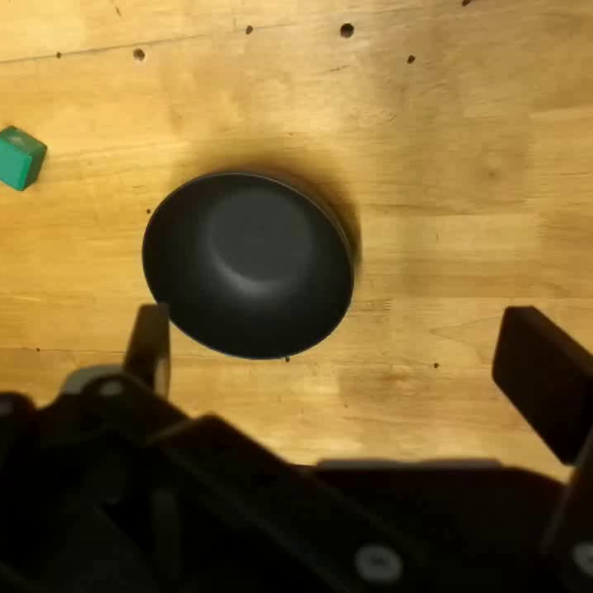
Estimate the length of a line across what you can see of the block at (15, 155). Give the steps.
Actual span ≈ 4.7 cm
Opposite edges: (3, 181), (26, 134)
Span in pixels = sqrt((26 - 3)^2 + (181 - 134)^2) = 52 px
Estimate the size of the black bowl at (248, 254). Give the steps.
Actual span ≈ 17.2 cm
Opposite edges: (143, 265), (353, 265)
Span in pixels = 353 - 143 = 210 px
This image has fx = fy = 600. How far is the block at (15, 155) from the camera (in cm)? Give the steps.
Distance from the camera = focal length * actual span / span in pixels = 600 * 4.7 / 52 = 54.2 cm
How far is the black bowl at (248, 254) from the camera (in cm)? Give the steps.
Distance from the camera = focal length * actual span / span in pixels = 600 * 17.2 / 210 = 49.1 cm
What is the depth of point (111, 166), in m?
0.536
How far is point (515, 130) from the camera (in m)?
0.429
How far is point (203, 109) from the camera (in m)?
0.486
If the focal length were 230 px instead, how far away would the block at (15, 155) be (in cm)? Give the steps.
Distance from the camera = focal length * actual span / span in pixels = 230 * 4.7 / 52 = 20.8 cm
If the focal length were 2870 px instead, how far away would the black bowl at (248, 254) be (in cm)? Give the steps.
Distance from the camera = focal length * actual span / span in pixels = 2870 * 17.2 / 210 = 235.1 cm
